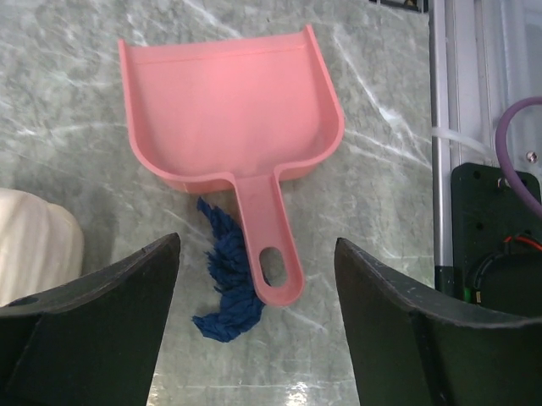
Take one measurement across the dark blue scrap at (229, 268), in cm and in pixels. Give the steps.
Actual span ≈ 7.4 cm
Endpoints: (226, 342), (232, 218)
Span in pixels = √((232 − 226)² + (342 − 218)²) = 124 px
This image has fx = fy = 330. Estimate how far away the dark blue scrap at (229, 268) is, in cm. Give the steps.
Depth = focal length × actual span / span in pixels = 330 × 7.4 / 124 = 19.7 cm
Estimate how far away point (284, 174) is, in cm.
21.3
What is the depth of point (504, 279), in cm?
21.0
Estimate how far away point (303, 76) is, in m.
0.26
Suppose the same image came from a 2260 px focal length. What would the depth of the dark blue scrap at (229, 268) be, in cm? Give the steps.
Depth = focal length × actual span / span in pixels = 2260 × 7.4 / 124 = 134.9 cm
